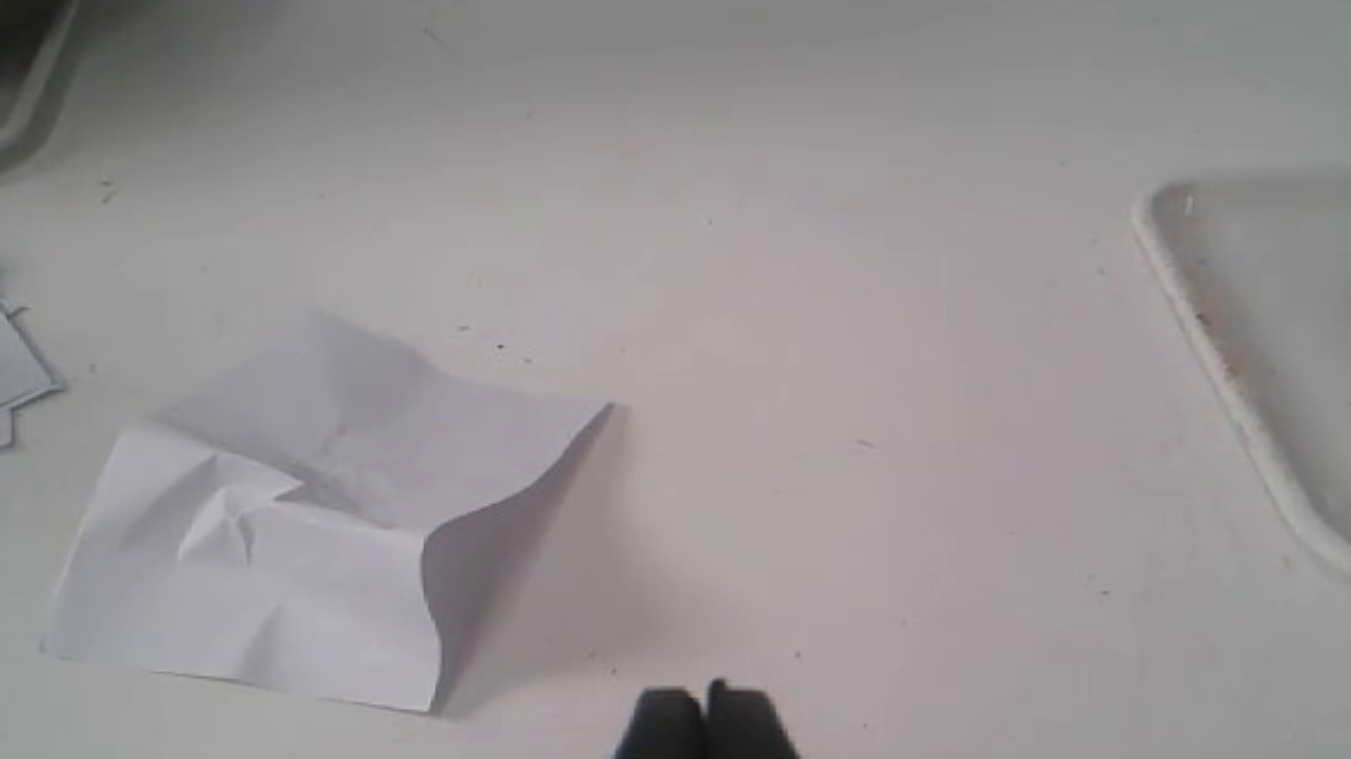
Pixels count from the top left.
So how far away from us is the crumpled white paper sheet at (318,504) in this picture? 29.4 cm.
How wide is the crumpled white paper sheet at (318,504) from the gripper's point of view? 11.1 cm.
